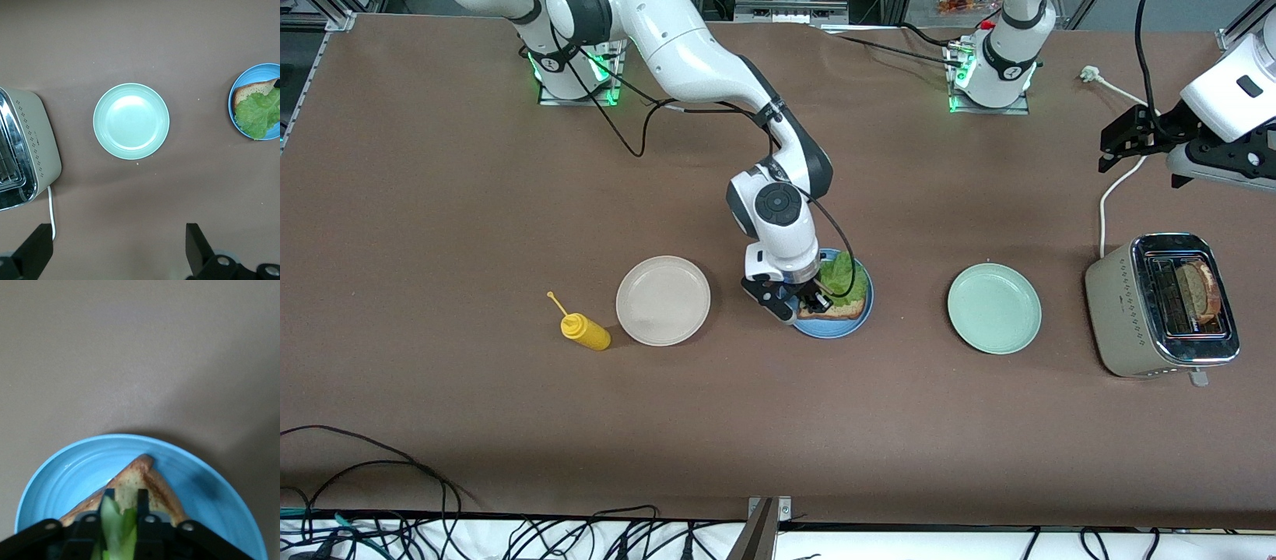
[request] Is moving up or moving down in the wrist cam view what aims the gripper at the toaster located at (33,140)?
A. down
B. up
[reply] B.
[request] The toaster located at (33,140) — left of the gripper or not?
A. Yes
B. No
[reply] A.
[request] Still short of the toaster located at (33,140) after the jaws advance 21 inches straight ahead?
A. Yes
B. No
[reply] B.
